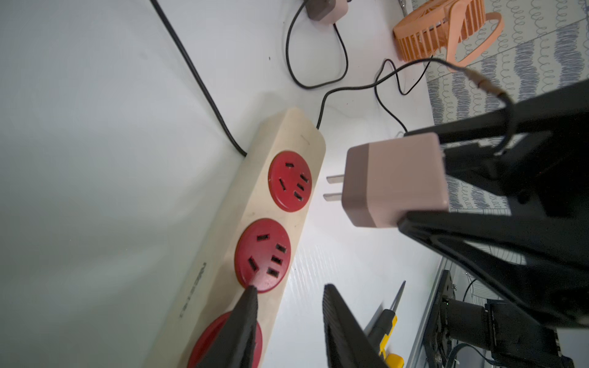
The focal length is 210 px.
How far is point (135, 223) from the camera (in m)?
0.10
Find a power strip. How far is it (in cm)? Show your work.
Location: (289, 141)
Endpoints: (208, 231), (289, 269)
Size in pixels = sqrt((289 - 208)^2 + (269 - 231)^2) = 89 px
Physical size ≈ 5.0 cm
Depth = focal length * physical size / size in pixels = 210 * 5.0 / 89 = 11.8 cm
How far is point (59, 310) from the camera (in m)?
0.08
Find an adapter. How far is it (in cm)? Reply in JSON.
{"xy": [393, 178], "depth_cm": 10.8}
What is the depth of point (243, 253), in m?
0.10
